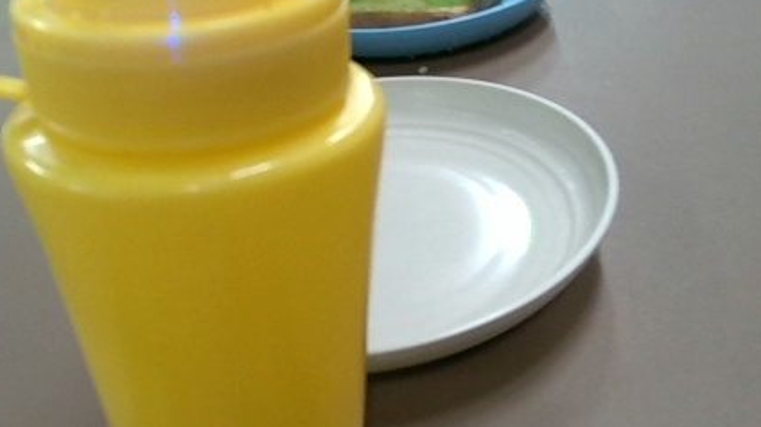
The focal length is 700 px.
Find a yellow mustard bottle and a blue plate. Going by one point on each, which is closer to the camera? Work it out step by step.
Yellow mustard bottle: pixel (191, 144), depth ≈ 7.9 cm
Blue plate: pixel (393, 42), depth ≈ 42.5 cm
Comparison: 7.9 < 42.5
Closer: yellow mustard bottle
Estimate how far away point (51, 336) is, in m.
0.259
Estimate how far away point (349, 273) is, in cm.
9.5
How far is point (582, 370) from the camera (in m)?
0.216
